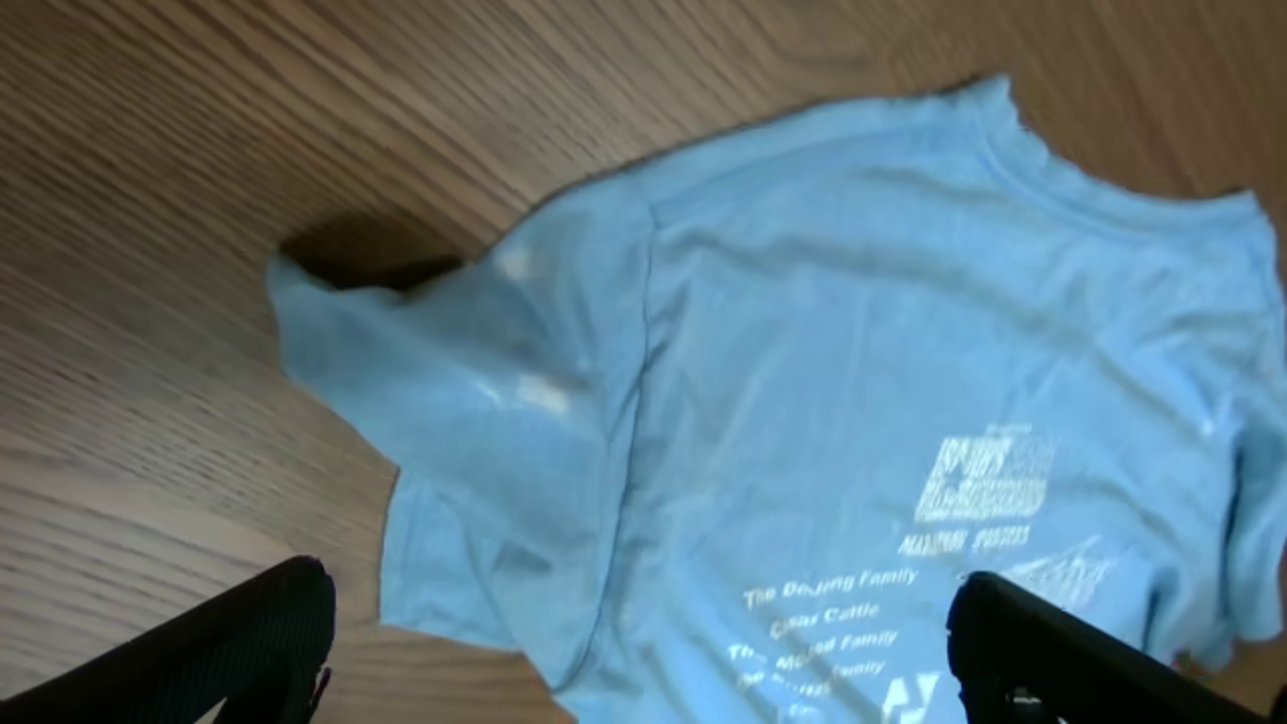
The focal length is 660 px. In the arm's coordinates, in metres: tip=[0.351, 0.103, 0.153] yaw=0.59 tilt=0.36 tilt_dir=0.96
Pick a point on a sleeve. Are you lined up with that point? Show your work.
Sleeve: pixel (475, 371)
Going straight down, the gripper lands at: (500, 323)
Offset right in the image ≈ -0.010 m
Offset up in the image ≈ -0.017 m
Image right, in the arm's axes = (cos(yaw), sin(yaw)) = (cos(0.59), sin(0.59)) = (0.831, 0.556)
Image up, in the arm's axes = (-sin(yaw), cos(yaw)) = (-0.556, 0.831)
Move = offset right * image right + offset up * image up = -0.010 * (0.831, 0.556) + (-0.017) * (-0.556, 0.831) = (0.001, -0.020) m
Goal = tip + move = (0.351, 0.103) + (0.001, -0.020) = (0.352, 0.083) m
Length of the move = sqrt(0.001^2 + (-0.020)^2) = 0.02002 m
Lined up (within 0.02 m)? 0.02002 >= 0.02, so no
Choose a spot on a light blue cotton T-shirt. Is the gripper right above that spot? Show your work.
Light blue cotton T-shirt: pixel (851, 363)
Going straight down, the gripper lands at: (500, 323)
Offset right in the image ≈ 0.157 m
Offset up in the image ≈ -0.033 m
Image right, in the arm's axes = (cos(yaw), sin(yaw)) = (cos(0.59), sin(0.59)) = (0.831, 0.556)
Image up, in the arm's axes = (-sin(yaw), cos(yaw)) = (-0.556, 0.831)
Move = offset right * image right + offset up * image up = 0.157 * (0.831, 0.556) + (-0.033) * (-0.556, 0.831) = (0.149, 0.060) m
Goal = tip + move = (0.351, 0.103) + (0.149, 0.060) = (0.500, 0.163) m
Length of the move = sqrt(0.149^2 + 0.060^2) = 0.161 m
Lined up (within 0.02 m)? 0.161 >= 0.02, so no
